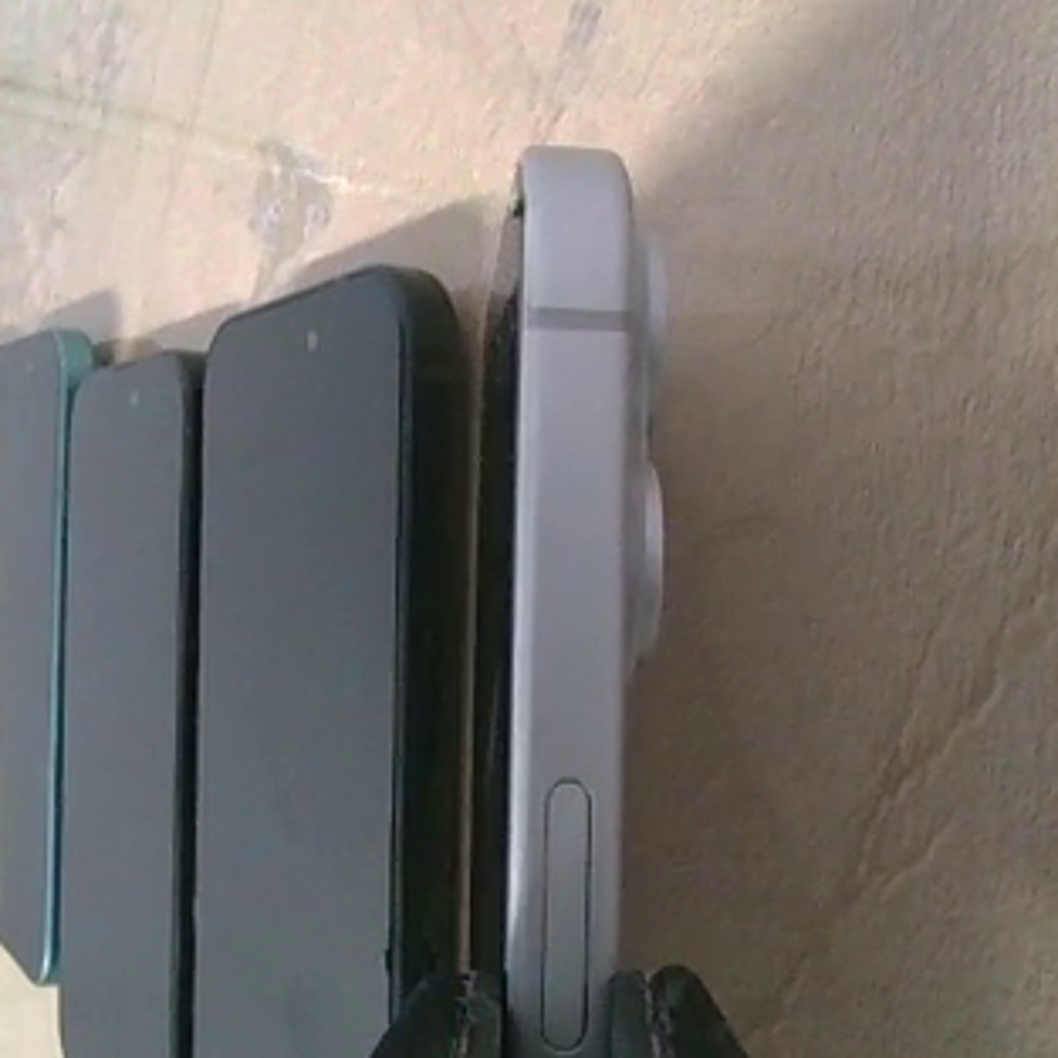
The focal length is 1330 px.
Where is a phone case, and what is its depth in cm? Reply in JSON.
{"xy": [38, 370], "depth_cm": 29.6}
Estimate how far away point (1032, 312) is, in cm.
10.5
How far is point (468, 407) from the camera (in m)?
0.16
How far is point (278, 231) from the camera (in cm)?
22.1
